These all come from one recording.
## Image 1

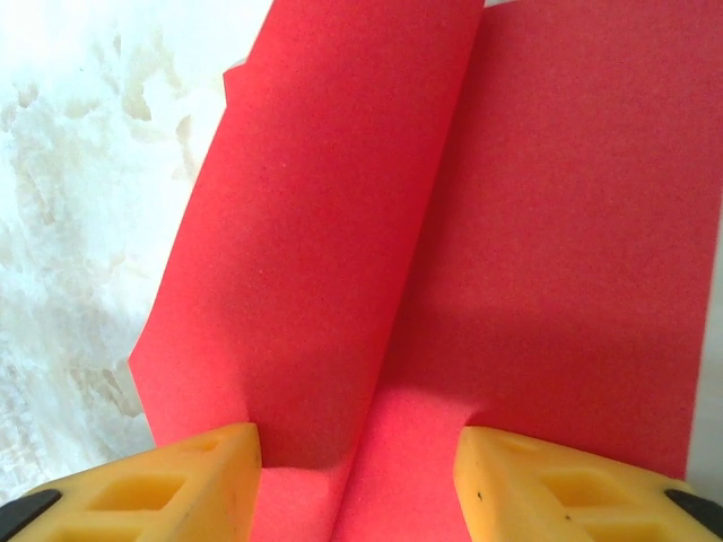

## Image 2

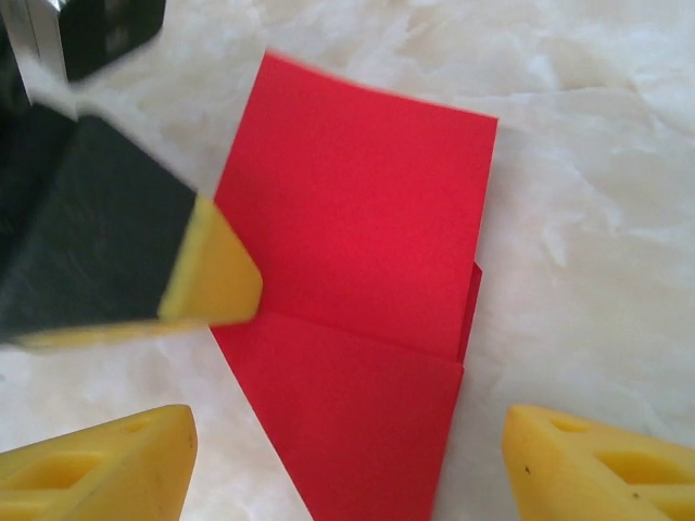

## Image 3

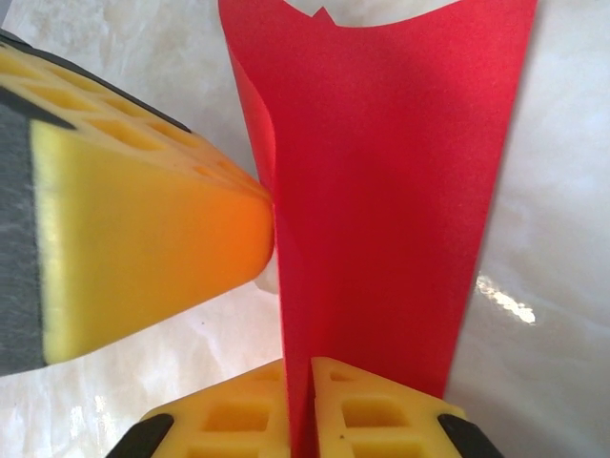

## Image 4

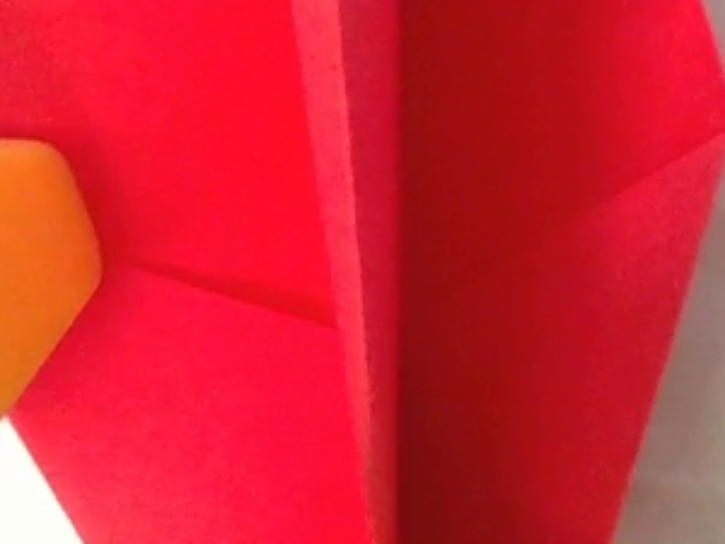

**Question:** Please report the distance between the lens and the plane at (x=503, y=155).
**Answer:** approximately 8.9 cm

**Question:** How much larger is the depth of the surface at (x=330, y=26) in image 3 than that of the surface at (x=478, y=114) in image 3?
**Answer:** approximately 2.7 cm

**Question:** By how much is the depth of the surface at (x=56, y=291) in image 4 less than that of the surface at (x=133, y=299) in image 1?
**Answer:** 5.5 cm

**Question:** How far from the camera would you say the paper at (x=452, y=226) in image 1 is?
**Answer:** approximately 7.9 cm

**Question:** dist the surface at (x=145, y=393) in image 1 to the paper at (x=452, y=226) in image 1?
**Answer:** approximately 9.6 cm

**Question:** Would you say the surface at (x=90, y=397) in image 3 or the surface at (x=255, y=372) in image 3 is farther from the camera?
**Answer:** the surface at (x=90, y=397) in image 3

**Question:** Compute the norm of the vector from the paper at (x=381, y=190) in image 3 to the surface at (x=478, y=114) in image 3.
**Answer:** approximately 2.8 cm

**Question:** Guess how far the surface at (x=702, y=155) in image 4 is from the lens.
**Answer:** approximately 8.5 cm

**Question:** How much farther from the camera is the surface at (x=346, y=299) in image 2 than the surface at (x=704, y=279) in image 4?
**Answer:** 6.9 cm

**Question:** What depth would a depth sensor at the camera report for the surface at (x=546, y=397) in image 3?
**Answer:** approximately 7.1 cm

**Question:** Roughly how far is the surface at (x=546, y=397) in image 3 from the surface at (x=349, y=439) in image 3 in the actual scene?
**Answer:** approximately 4.2 cm

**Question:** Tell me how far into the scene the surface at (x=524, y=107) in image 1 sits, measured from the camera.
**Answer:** approximately 7.0 cm

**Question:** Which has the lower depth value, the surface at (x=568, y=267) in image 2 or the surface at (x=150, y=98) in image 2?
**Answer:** the surface at (x=568, y=267) in image 2

